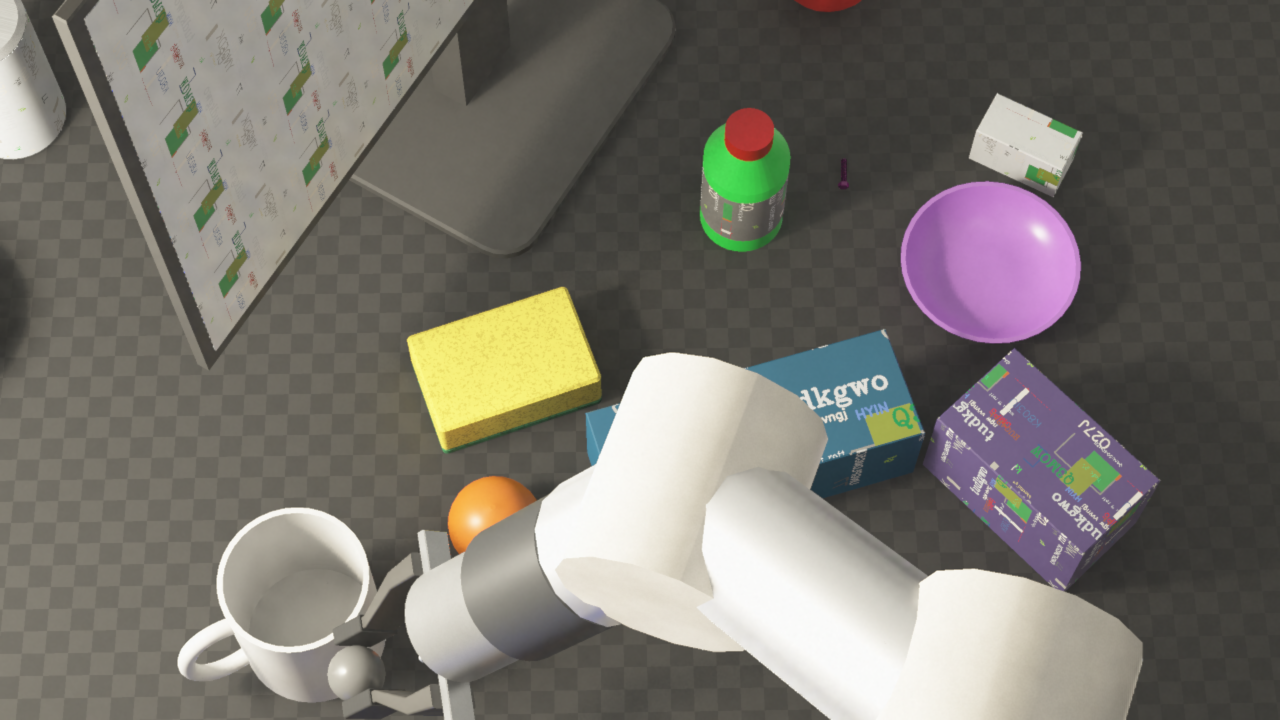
1. How far apart, point to point, are the ball at 355,671 and the bottle at 744,181 (metres)? No need to be exact.
Around 0.4 metres.
2. How far apart, point to point, are the box at 1038,470 and the sponge at 505,369 (metres)? No need to be exact.
Around 0.3 metres.
3. How far apart, point to point, are pixel 504,650 and pixel 1022,321 (metres)? No need to be exact.
Around 0.5 metres.
4. How far apart, point to point, are pixel 1178,432 and pixel 617,517 (metres)? No need to be exact.
Around 0.6 metres.
5. How far apart, point to point, are pixel 901,410 and pixel 419,129 (metres)? No need to be exact.
Around 0.4 metres.
6. Tell me which of the sponge at 505,369 and the ball at 355,671 is more distant from the lens.
The sponge.
7. For this image, determine the depth of pixel 617,517. (Unit: metres) No need to be exact.
Around 1.0 metres.
